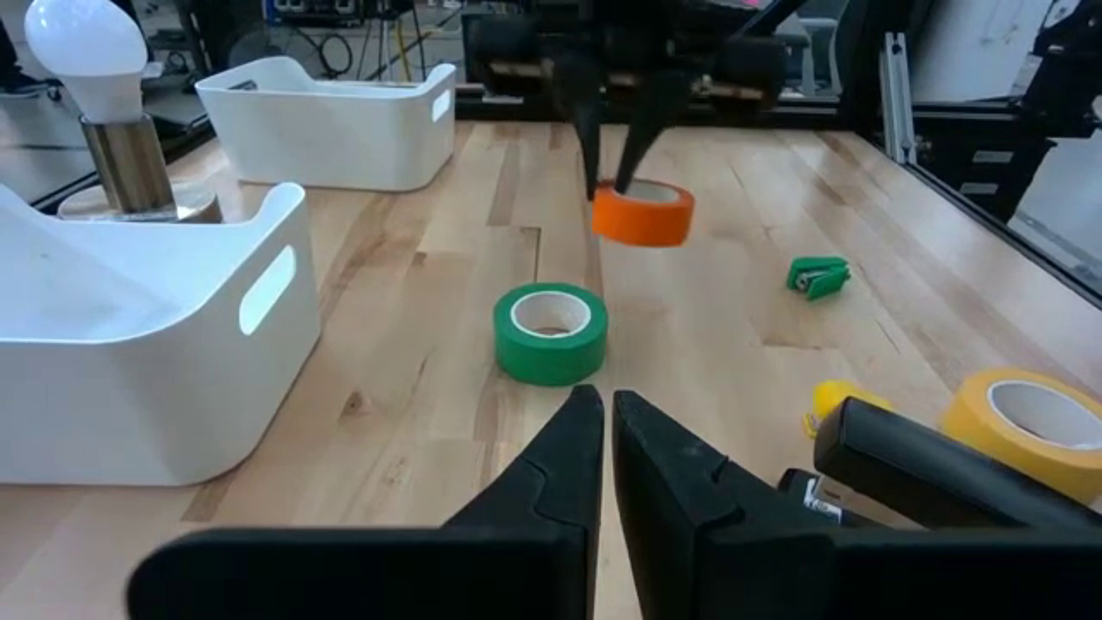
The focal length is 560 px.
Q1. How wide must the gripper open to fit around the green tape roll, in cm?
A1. I'd say 5.6cm.

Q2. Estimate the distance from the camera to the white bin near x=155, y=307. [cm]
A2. Approximately 31.7cm.

